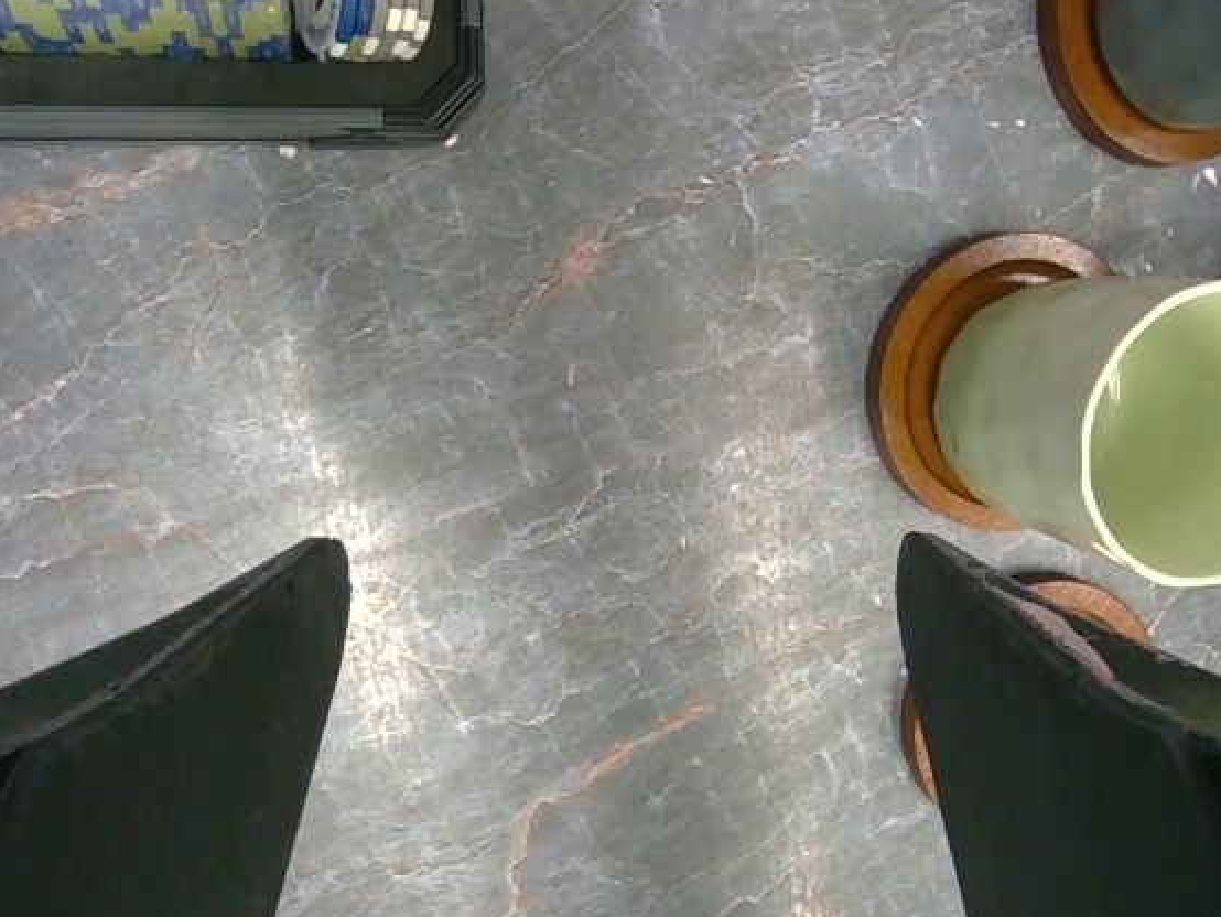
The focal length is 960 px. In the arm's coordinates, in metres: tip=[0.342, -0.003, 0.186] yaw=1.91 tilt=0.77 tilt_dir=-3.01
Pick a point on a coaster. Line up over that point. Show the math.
Coaster: pixel (981, 270)
Where the gripper would land: (522, 424)
Error right in the image ≈ 0.162 m
Error up in the image ≈ 0.051 m
Image right, in the arm's axes = (cos(yaw), sin(yaw)) = (cos(1.91), sin(1.91)) = (-0.333, 0.943)
Image up, in the arm's axes = (-sin(yaw), cos(yaw)) = (-0.943, -0.333)
Move = error right · image right + error up · image up = 0.162 · (-0.333, 0.943) + 0.051 · (-0.943, -0.333) = (-0.102, 0.136) m
Goal = tip + move = (0.342, -0.003) + (-0.102, 0.136) = (0.240, 0.133) m
Distance to move = √((-0.102)² + 0.136²) = 0.170 m
Lined up to begin with (within 0.02 m)? 0.170 ≥ 0.02, so no
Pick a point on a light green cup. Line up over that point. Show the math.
Light green cup: pixel (1138, 402)
Where the gripper would land: (522, 424)
Error right in the image ≈ 0.215 m
Error up in the image ≈ 0.004 m
Image right, in the arm's axes = (cos(yaw), sin(yaw)) = (cos(1.91), sin(1.91)) = (-0.333, 0.943)
Image up, in the arm's axes = (-sin(yaw), cos(yaw)) = (-0.943, -0.333)
Move = error right · image right + error up · image up = 0.215 · (-0.333, 0.943) + 0.004 · (-0.943, -0.333) = (-0.075, 0.201) m
Goal = tip + move = (0.342, -0.003) + (-0.075, 0.201) = (0.267, 0.198) m
Distance to move = √((-0.075)² + 0.201²) = 0.215 m
Lined up to begin with (within 0.02 m)? 0.215 ≥ 0.02, so no
